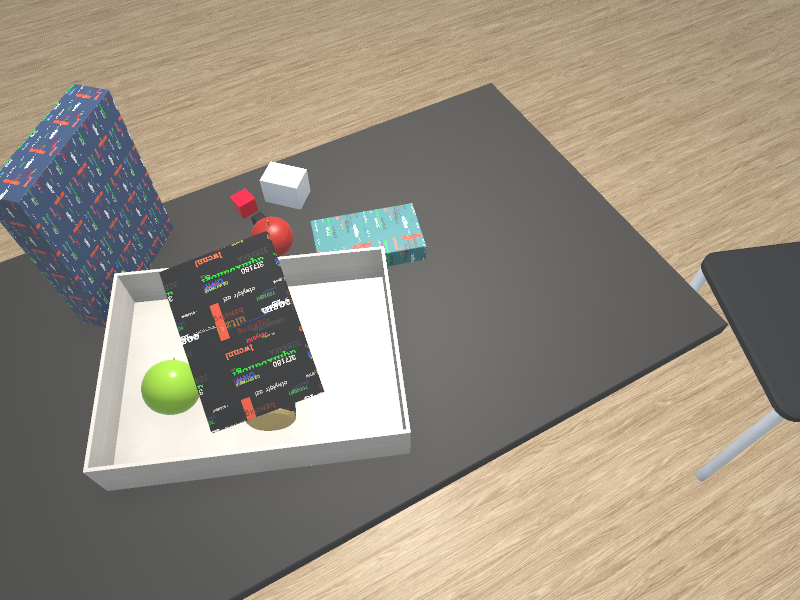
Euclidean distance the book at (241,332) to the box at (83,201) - 10.9 inches
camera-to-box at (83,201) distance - 32.4 inches
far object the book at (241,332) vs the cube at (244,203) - the cube
